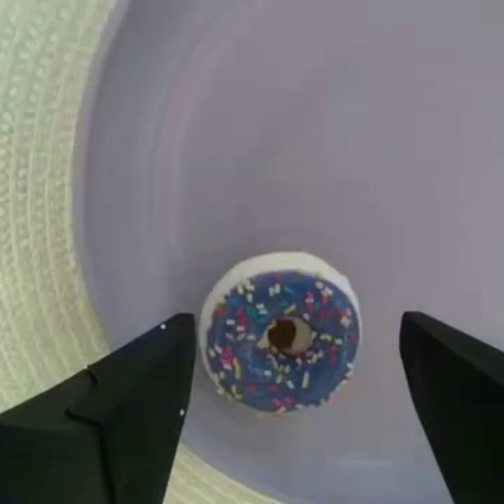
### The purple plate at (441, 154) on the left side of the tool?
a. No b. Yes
a

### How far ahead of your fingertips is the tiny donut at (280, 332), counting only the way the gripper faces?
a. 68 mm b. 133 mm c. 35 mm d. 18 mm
d

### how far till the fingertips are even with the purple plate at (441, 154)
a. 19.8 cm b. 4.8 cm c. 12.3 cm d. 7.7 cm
b

